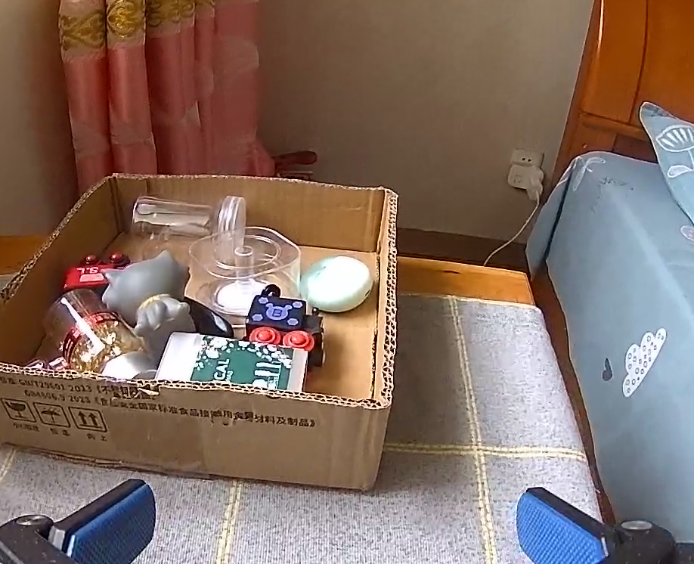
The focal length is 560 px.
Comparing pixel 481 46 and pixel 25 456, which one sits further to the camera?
pixel 481 46

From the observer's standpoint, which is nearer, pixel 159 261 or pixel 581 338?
pixel 159 261

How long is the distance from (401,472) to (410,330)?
135 millimetres

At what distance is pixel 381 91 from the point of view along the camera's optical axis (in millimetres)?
1325

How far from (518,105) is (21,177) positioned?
3.716 feet

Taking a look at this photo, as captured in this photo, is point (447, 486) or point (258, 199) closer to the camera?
point (447, 486)

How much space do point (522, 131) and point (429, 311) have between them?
3.491 ft

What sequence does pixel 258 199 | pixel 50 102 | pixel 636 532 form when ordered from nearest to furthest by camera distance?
1. pixel 636 532
2. pixel 258 199
3. pixel 50 102

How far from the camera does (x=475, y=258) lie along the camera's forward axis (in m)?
1.502

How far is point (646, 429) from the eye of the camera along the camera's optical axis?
0.740 m

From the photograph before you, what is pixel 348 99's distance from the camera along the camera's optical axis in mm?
1337

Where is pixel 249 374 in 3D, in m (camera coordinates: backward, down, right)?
(-0.308, 0.051, -0.055)

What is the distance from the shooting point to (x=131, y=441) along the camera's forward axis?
29.3 centimetres

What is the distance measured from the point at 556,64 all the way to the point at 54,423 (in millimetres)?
1335

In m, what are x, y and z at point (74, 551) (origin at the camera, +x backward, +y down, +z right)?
(-0.083, 0.047, -0.049)

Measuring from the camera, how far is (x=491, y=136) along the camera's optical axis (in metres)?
1.377

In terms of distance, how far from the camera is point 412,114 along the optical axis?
4.457 feet

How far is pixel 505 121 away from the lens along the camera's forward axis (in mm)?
1353

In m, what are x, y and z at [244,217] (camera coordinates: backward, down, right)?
(-0.451, -0.053, -0.082)

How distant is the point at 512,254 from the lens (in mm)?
1505

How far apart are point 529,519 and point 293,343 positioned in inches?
9.36

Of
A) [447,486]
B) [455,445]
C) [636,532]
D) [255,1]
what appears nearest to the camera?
[636,532]

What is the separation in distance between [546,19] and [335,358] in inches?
45.98
